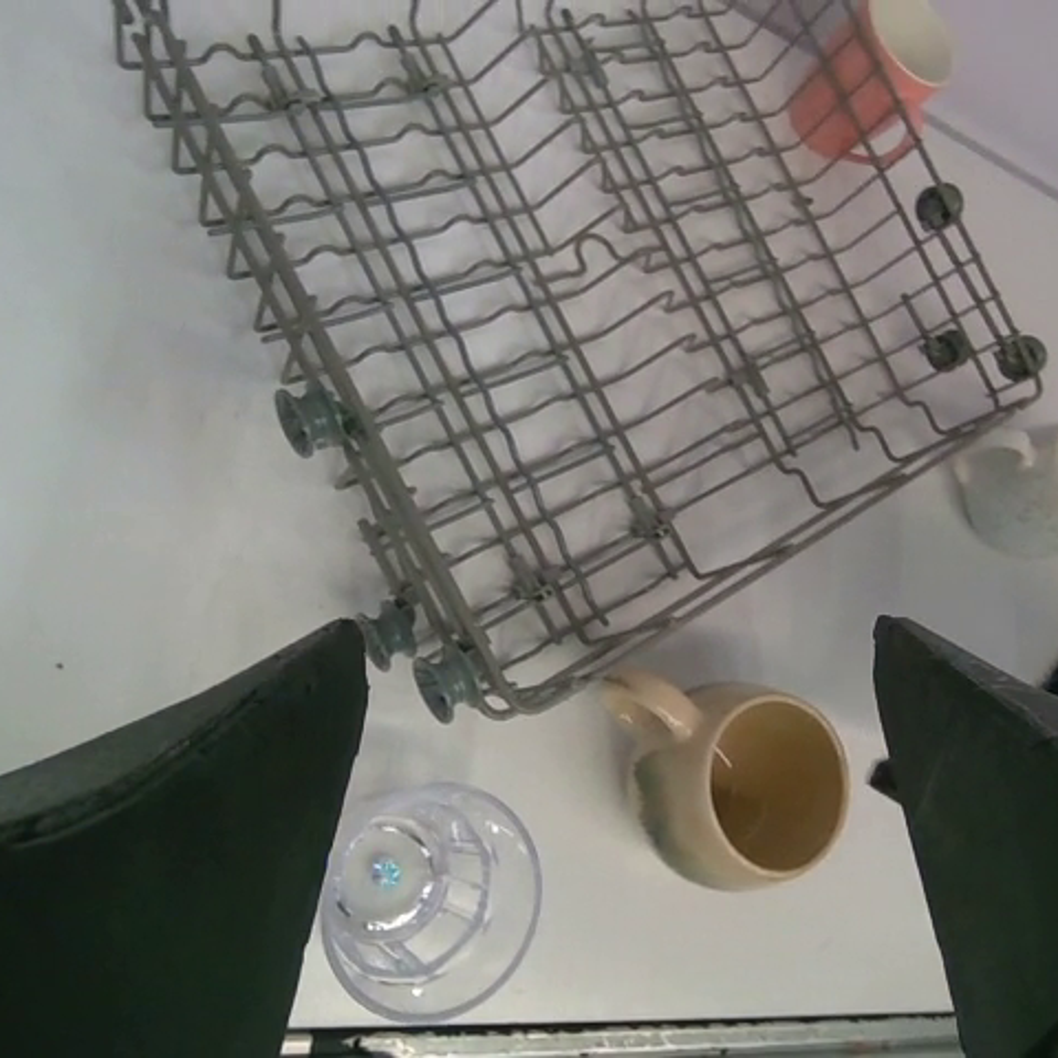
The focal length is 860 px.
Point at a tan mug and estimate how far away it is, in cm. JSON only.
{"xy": [739, 776], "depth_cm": 46.1}
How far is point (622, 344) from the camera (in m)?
0.530
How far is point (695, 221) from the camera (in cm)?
58.5
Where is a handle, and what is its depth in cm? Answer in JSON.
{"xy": [646, 704], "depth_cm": 40.2}
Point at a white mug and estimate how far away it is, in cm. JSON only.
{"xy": [1043, 490], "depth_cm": 58.3}
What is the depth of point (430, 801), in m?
0.410
